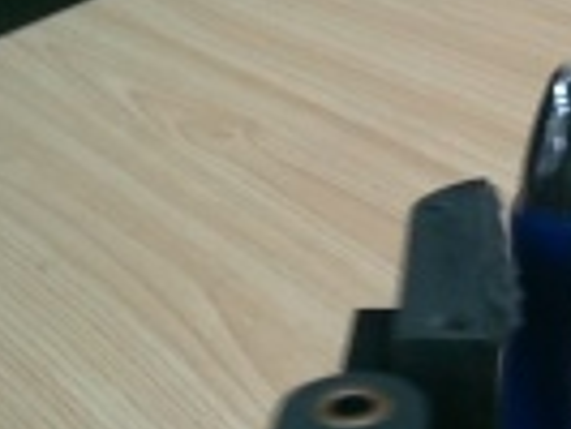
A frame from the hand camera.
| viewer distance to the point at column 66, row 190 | 38 centimeters |
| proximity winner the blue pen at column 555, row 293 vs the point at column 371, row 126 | the blue pen at column 555, row 293 |
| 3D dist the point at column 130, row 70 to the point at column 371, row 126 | 13 centimeters |
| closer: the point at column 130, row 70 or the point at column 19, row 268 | the point at column 19, row 268 |
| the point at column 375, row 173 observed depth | 35 centimeters |
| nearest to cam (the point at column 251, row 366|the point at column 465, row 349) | the point at column 465, row 349 |
